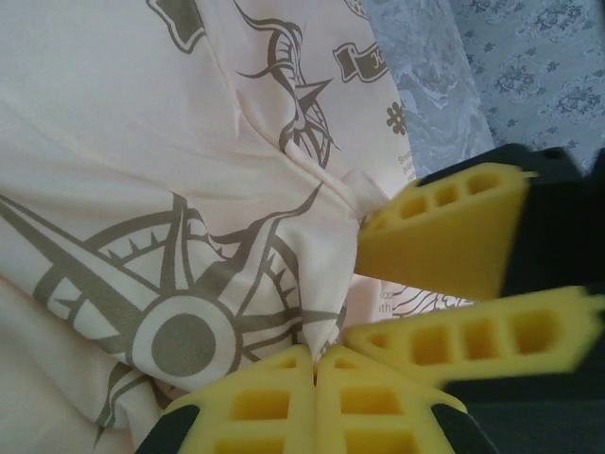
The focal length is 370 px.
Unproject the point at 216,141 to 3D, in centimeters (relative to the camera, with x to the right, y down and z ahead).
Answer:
(-2.9, -2.8, 12.1)

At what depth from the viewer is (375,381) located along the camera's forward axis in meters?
0.071

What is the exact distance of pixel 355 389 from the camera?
7.1 cm

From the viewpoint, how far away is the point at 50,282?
8.6 cm

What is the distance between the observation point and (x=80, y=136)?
0.098 meters

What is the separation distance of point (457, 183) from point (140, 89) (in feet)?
0.349

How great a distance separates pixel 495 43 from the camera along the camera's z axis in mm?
513

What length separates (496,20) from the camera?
499 millimetres

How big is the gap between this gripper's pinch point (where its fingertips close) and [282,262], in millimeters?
27

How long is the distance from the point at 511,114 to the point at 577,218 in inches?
20.28

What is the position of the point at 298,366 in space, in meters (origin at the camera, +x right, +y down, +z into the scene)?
(-0.002, 0.029, 0.078)

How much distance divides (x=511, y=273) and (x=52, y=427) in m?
0.145

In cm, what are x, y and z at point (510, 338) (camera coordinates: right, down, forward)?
(4.2, 2.3, 7.6)

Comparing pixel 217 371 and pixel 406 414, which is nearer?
pixel 406 414

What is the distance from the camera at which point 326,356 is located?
3.24 inches

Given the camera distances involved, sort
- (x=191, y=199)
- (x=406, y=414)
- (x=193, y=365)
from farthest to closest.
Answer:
(x=191, y=199) → (x=193, y=365) → (x=406, y=414)

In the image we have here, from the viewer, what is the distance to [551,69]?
0.496 meters

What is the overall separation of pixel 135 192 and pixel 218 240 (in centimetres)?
2.6

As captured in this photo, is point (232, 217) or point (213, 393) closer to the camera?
point (213, 393)

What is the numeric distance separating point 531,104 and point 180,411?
616 mm

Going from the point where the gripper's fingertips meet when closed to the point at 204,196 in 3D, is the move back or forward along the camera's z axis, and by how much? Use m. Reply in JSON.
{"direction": "forward", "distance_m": 0.021}

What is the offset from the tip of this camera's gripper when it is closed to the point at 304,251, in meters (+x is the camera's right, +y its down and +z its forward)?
(-0.002, -0.029, 0.002)

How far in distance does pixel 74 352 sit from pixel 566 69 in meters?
0.616

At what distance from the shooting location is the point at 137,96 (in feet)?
0.364

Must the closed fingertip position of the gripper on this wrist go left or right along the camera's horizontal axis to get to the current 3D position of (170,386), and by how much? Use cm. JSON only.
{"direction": "left", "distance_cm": 3.7}

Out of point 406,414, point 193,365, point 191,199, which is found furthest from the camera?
point 191,199

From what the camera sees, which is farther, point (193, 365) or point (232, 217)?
point (232, 217)
